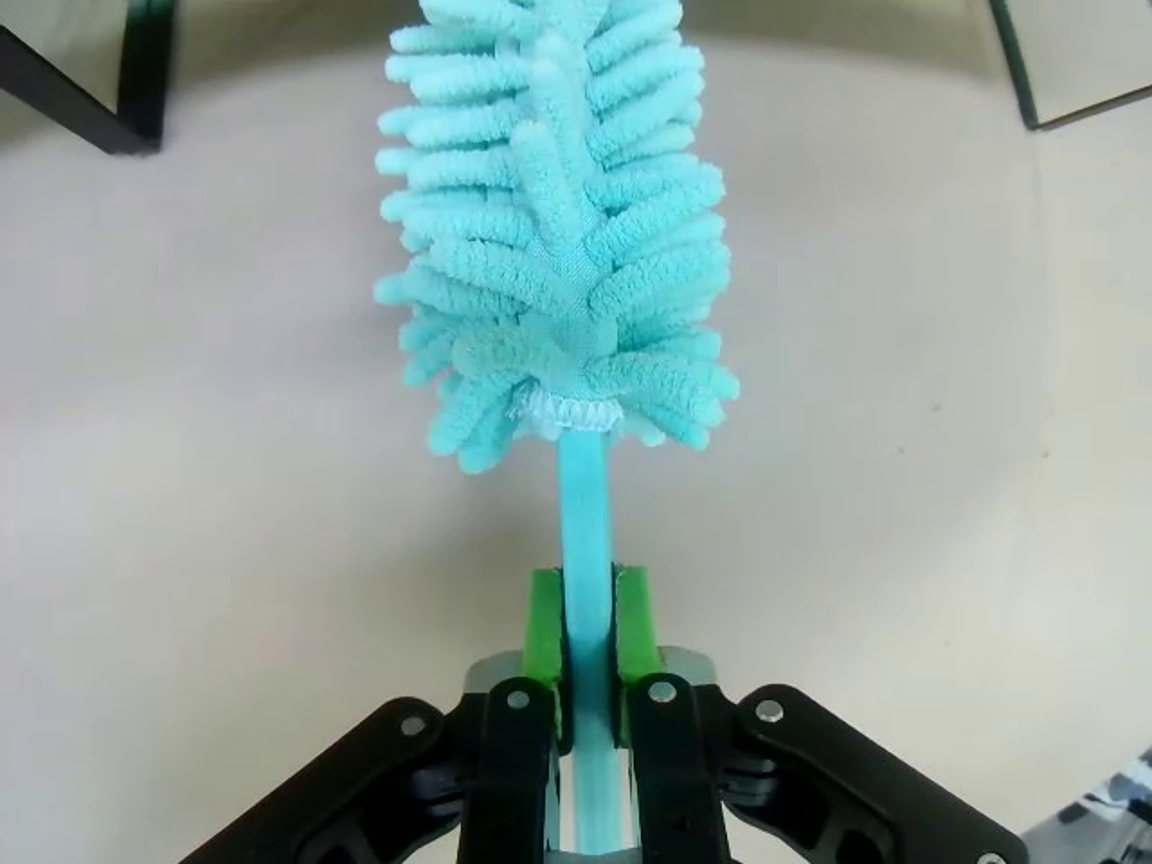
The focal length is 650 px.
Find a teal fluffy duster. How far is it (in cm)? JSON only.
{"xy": [549, 236], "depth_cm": 11.6}
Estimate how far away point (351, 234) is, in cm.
20.4
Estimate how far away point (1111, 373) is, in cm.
26.7
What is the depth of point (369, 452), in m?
0.214
